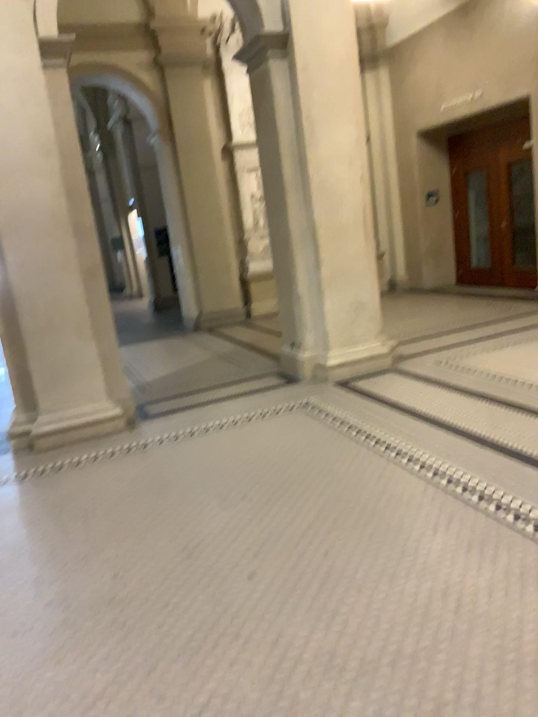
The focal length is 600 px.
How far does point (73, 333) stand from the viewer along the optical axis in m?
4.84

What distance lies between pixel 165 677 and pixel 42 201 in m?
3.65

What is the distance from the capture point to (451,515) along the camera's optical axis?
2973 mm

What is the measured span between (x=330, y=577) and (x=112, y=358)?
2.99 meters

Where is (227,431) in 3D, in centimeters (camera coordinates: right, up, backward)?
(-32, -63, -465)

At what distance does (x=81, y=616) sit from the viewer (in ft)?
8.38

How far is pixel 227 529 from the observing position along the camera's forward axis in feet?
10.2

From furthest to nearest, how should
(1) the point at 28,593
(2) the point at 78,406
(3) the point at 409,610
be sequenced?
(2) the point at 78,406
(1) the point at 28,593
(3) the point at 409,610

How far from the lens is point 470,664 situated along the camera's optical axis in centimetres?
200

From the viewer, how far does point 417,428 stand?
422 centimetres

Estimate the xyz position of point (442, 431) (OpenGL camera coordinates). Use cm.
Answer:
(120, -55, -410)

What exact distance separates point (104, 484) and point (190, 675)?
2.02m

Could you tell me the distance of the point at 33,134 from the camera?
178 inches

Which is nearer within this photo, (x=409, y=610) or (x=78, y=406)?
(x=409, y=610)

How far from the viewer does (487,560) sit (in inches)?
101

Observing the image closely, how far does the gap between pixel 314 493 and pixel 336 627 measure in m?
1.17

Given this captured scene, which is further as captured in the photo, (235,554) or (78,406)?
(78,406)

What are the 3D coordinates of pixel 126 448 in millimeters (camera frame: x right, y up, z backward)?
(-1080, -744, -4555)

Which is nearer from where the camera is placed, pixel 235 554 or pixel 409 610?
pixel 409 610

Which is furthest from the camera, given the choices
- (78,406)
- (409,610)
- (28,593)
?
(78,406)

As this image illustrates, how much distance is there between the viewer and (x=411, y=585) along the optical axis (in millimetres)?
2461

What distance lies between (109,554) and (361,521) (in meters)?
1.29

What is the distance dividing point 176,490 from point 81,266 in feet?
6.98
